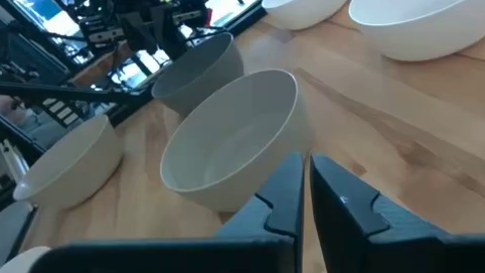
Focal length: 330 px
State the lateral offset of the white bowl near x=412, y=29 with respect to the gripper tips.
1) right 10.2 centimetres
2) left 10.2 centimetres
Answer:
1
How far in the gripper's pointing direction does the white bowl near x=412, y=29 lie beyond the fingertips?
1) 4.3 centimetres
2) 19.8 centimetres
3) 42.6 centimetres
4) 9.2 centimetres
Answer:
2
